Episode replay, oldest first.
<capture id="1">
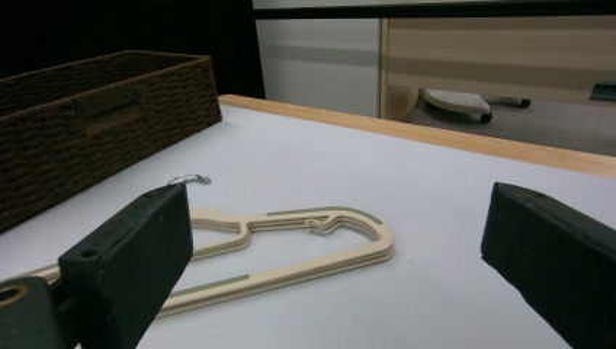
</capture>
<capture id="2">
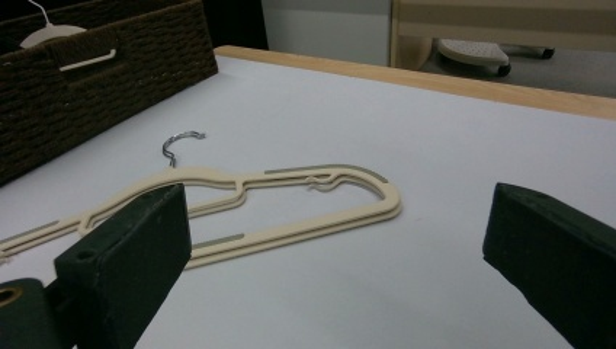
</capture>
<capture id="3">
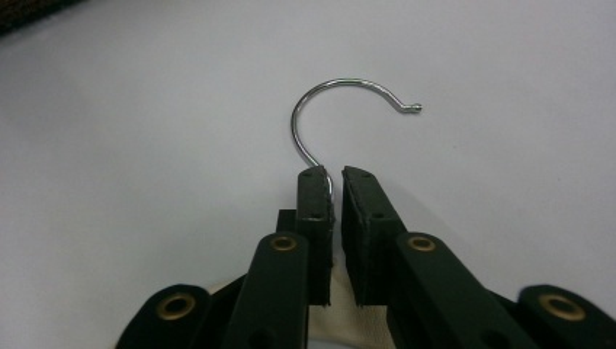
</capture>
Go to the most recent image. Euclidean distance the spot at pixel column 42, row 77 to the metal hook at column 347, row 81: 135mm
